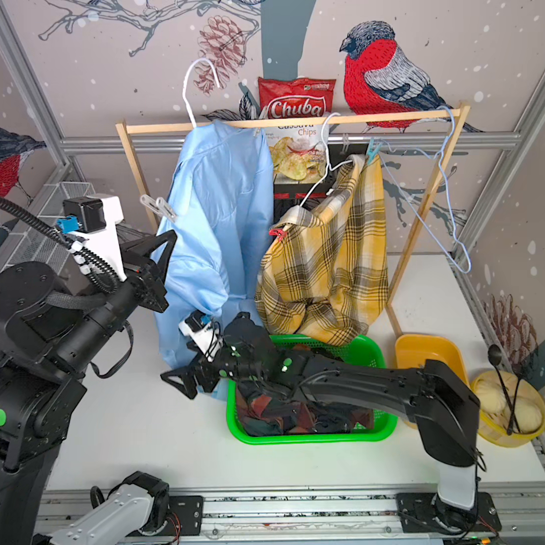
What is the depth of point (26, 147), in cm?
85.1
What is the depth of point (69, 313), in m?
0.337
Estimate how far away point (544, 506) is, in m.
0.778
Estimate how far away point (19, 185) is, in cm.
82.9
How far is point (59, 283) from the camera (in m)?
0.326
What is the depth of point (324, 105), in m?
0.853
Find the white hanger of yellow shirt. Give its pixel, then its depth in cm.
(309, 195), 70.3 cm
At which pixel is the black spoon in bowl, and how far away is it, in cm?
(495, 357), 89.9 cm
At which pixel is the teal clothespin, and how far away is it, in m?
(372, 153), 0.793 m
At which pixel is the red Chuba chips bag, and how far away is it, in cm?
(298, 98), 85.6 cm
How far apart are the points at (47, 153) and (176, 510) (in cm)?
91.6
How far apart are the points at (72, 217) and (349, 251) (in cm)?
74.9
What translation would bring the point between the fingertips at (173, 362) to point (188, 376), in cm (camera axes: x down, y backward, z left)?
0.7, 8.9, -5.0
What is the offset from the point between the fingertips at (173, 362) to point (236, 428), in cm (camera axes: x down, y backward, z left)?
15.5, -5.8, -12.1
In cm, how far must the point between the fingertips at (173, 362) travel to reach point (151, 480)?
21.8
